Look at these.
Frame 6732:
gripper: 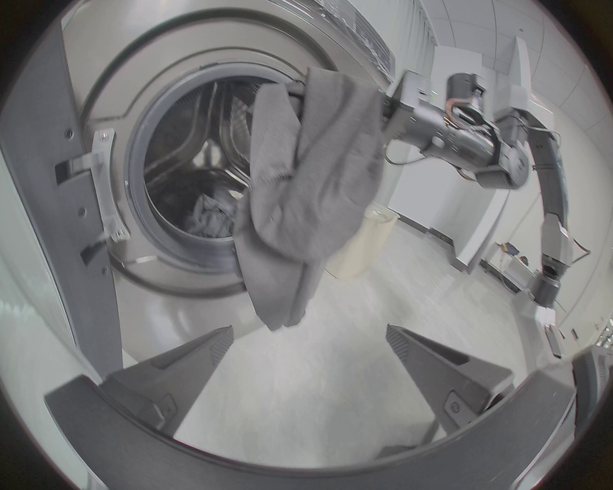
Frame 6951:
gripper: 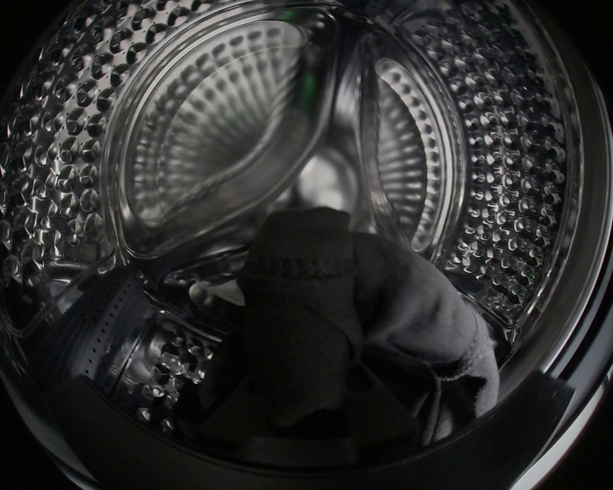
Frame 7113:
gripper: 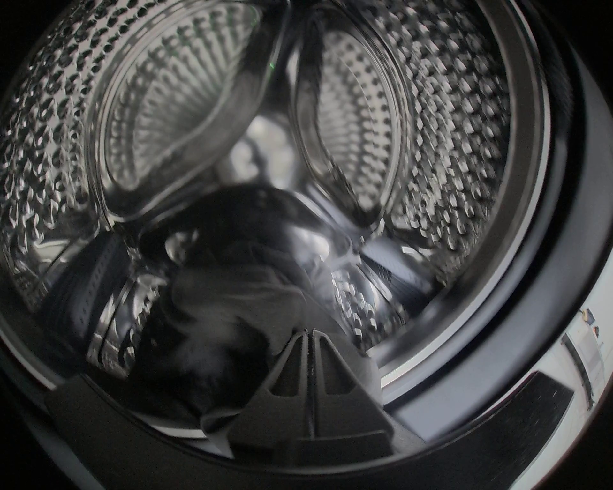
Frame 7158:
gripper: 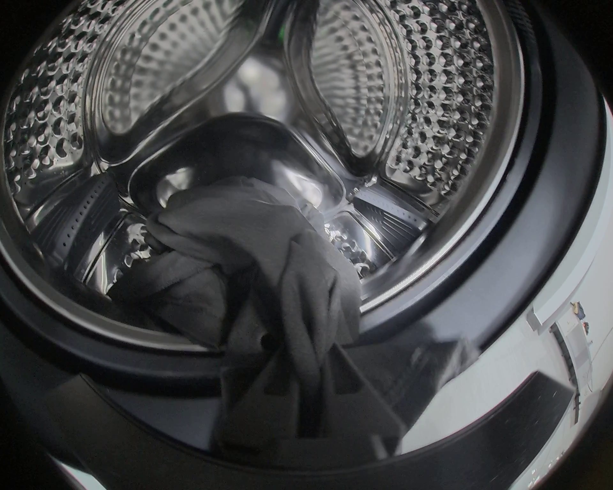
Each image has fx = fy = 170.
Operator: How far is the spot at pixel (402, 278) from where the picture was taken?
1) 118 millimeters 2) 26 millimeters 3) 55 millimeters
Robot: 1
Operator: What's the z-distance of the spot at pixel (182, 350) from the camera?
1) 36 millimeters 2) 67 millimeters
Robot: 2
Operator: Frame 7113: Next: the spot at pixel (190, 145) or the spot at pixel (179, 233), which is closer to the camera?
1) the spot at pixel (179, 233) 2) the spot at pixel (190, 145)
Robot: 2
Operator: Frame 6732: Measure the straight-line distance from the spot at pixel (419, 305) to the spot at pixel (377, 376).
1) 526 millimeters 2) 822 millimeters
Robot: 1
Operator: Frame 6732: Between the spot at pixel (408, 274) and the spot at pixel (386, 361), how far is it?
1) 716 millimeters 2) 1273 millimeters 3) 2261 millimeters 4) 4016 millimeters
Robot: 1
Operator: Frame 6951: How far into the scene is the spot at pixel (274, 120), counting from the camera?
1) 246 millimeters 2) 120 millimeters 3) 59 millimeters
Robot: 2
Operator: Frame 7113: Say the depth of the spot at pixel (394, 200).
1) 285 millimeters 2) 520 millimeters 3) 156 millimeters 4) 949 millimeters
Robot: 1
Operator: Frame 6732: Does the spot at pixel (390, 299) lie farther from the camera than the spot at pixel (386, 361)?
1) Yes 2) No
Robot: 1
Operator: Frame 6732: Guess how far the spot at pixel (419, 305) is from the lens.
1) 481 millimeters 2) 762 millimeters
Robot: 2
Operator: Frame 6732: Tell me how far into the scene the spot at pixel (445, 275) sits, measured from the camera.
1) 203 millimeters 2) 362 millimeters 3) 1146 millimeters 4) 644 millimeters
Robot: 3
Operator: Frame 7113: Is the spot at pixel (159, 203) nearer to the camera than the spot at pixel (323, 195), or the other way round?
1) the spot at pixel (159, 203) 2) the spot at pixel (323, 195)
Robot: 1
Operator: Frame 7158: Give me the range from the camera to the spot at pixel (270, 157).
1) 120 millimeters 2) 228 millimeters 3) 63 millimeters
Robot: 2
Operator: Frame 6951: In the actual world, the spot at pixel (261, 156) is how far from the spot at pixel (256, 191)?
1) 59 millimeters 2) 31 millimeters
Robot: 2
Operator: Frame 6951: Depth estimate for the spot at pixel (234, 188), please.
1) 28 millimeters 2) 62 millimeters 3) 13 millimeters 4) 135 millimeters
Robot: 4
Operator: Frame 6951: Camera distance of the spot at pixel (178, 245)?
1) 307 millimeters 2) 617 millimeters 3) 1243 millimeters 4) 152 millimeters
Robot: 4
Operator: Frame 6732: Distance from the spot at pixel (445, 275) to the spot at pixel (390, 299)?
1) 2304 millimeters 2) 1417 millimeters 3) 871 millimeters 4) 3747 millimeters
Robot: 3
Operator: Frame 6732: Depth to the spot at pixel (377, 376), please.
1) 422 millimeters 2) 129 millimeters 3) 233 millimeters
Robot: 1
